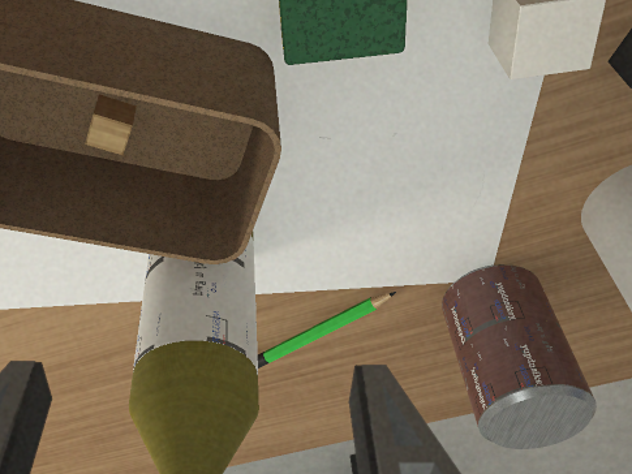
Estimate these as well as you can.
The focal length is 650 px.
Measured along the approach axis, the fingertips are short of the cube located at 545,20 by 217 mm.
Along the gripper's pointing direction, the bin located at 42,126 lies ahead of the fingertips by 252 mm.
The distance from the fingertips to pixel 516,270 is 393 mm.
Along the tool axis, the bottle sits beyond the tool tip by 121 mm.
Relative to my fingers, the bottle is on my left.
Straight-line range from the fingertips to the can: 339 mm.
The gap from the gripper tips to the block located at 111,125 is around 251 mm.
